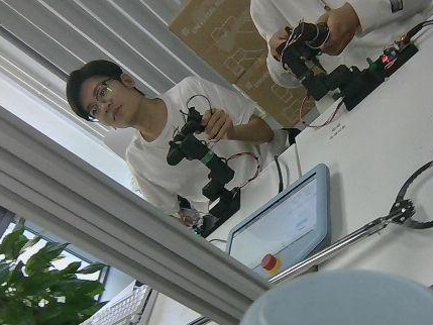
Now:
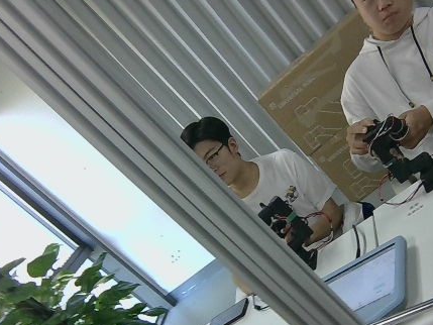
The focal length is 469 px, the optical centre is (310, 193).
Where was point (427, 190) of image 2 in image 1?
[348, 107]
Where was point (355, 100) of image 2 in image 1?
[266, 11]
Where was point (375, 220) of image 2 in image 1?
[298, 148]
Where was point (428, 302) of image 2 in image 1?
[352, 234]
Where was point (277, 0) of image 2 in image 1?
out of view
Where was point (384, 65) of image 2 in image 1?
out of view
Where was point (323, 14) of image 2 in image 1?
out of view
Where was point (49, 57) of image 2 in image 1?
out of view
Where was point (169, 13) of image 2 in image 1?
out of view
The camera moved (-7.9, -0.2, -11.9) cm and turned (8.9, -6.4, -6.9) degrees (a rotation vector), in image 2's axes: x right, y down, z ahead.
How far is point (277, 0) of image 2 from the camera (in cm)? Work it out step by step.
In image 1: out of view, so can't triangulate
Depth: about 311.1 cm
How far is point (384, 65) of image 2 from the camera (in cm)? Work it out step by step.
In image 1: out of view, so can't triangulate
Depth: about 156.0 cm
